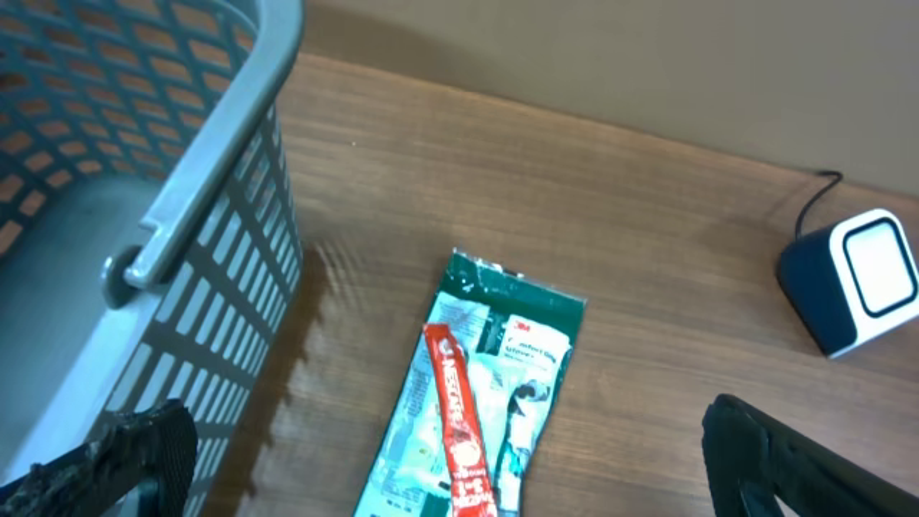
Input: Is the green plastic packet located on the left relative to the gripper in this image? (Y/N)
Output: N.
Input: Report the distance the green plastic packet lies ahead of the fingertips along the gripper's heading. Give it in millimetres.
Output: Approximately 295 mm.
